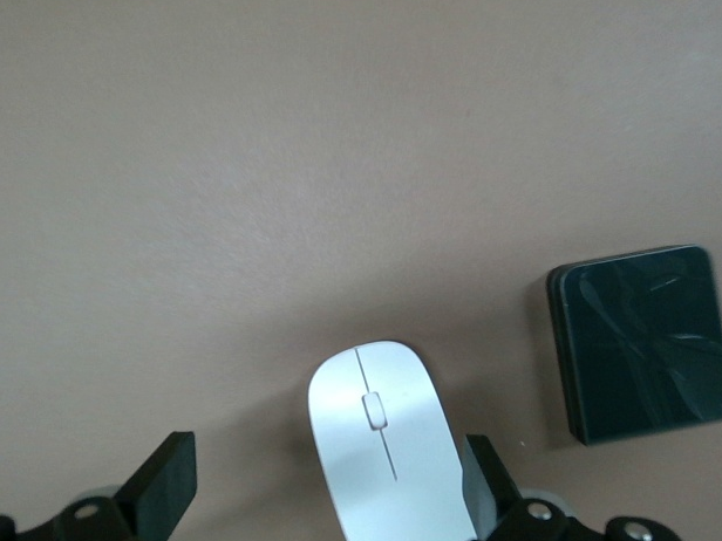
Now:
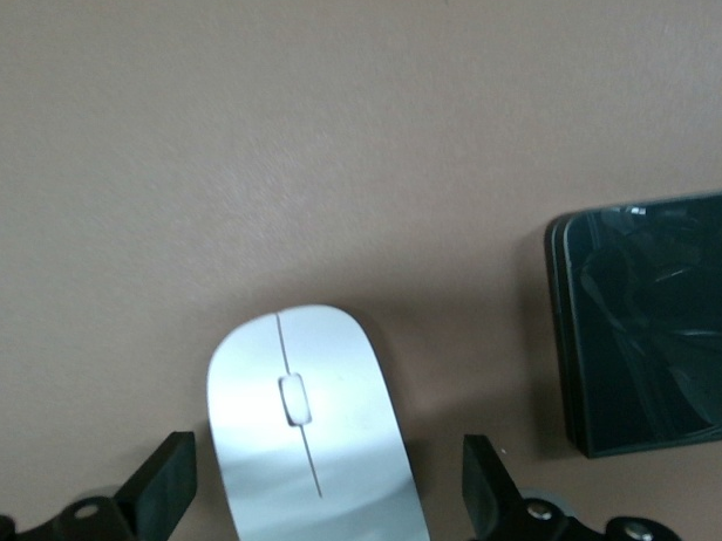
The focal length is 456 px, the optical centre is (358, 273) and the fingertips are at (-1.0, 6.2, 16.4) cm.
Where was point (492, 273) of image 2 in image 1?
[506, 308]
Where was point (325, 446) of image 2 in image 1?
[398, 443]
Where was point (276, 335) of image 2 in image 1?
[357, 364]
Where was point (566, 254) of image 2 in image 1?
[563, 297]
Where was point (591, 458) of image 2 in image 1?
[589, 446]
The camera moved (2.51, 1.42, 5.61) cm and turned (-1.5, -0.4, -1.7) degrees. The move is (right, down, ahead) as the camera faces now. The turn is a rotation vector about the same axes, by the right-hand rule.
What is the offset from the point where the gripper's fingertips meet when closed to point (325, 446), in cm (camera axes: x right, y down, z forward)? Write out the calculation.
In image 1: (398, 443)
Lens distortion: small
With the camera's turn undone = (398, 443) rotated by (1.5, 0.4, 1.7) degrees = (396, 431)
Parallax in x = 396 - 325 = 71 px
Pixels from centre = 396 - 358 = 38 px
Depth = (focal length * move right - pixels from centre * move ahead) / parallax = (456 * 2.51 - 38 * 5.61) / 71 = (1144.56 - 213.18) / 71 = 931.38 / 71 = 13.1 cm
Right of the camera = (x - centre x) * depth / focal length = (325 - 358) * 13.1 / 456 = -0.9 cm
Down from the camera = (y - centre y) * depth / focal length = (446 - 273) * 13.1 / 456 = 5.0 cm
From the fingertips = (right, down, depth) - fingertips = (-0.9, 5.0, 13.1) - (-1.0, 6.2, 16.4) = (0.1, -1.2, -3.3) cm
Between the fingers? maybe
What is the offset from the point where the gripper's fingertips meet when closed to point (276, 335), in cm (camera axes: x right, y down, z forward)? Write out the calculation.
In image 1: (357, 364)
Lens distortion: small
With the camera's turn undone = (357, 364) rotated by (1.5, 0.4, 1.7) degrees = (358, 352)
Parallax in x = 358 - 276 = 82 px
Pixels from centre = 358 - 358 = 0 px
Depth = (focal length * move right - pixels from centre * move ahead) / parallax = (456 * 2.51 - 0 * 5.61) / 82 = (1144.56 - 0) / 82 = 1144.56 / 82 = 14.0 cm
Right of the camera = (x - centre x) * depth / focal length = (276 - 358) * 14.0 / 456 = -2.5 cm
Down from the camera = (y - centre y) * depth / focal length = (335 - 273) * 14.0 / 456 = 1.9 cm
From the fingertips = (right, down, depth) - fingertips = (-2.5, 1.9, 14.0) - (-1.0, 6.2, 16.4) = (-1.5, -4.3, -2.4) cm
Between the fingers? no
